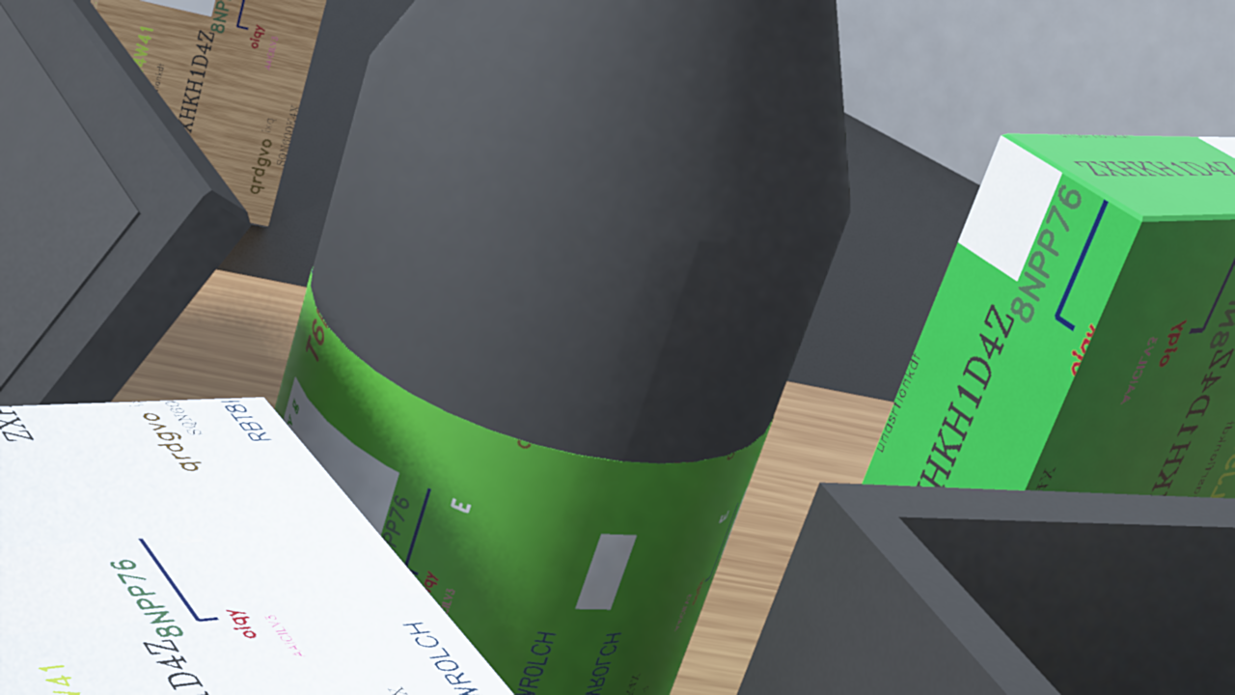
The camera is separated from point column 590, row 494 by 12.5 inches.
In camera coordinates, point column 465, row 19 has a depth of 12.1 inches.
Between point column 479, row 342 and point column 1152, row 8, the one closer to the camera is point column 479, row 342.
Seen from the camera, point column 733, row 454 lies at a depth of 13.0 inches.
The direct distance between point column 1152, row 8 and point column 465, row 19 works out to 134.2 inches.
